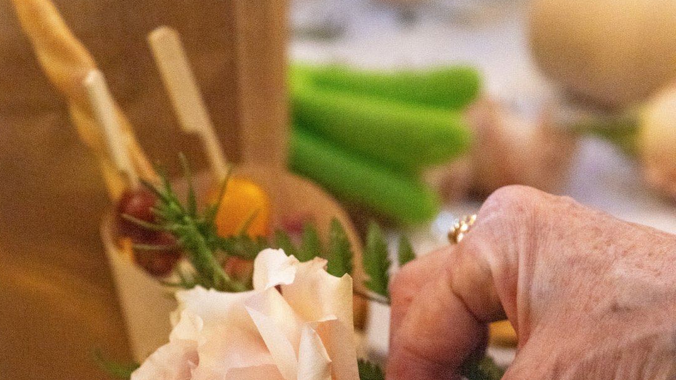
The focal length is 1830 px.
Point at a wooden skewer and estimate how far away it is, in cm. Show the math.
Location: (187, 96)
Edges: (156, 29), (224, 179)
Apparent size = sqrt((224 - 156)**2 + (179 - 29)**2) = 165 px
Actual size ~ 6.4 cm
Depth = focal length * actual size / apparent size = 1830 * 6.4 / 165 = 71.0 cm
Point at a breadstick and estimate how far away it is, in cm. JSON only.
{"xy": [71, 80], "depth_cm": 69.1}
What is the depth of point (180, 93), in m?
0.713
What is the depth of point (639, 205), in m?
0.971
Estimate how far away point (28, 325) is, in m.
0.758
